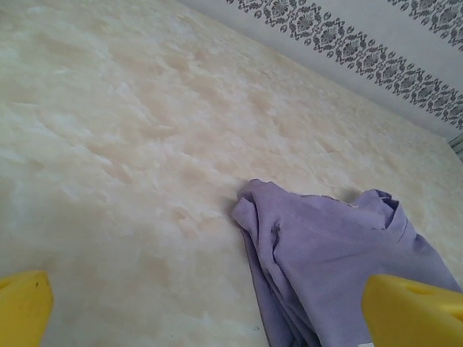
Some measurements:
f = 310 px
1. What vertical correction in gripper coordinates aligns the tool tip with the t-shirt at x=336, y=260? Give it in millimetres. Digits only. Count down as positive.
113
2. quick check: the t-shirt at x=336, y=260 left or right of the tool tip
right
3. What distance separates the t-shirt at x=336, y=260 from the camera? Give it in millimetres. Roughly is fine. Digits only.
271
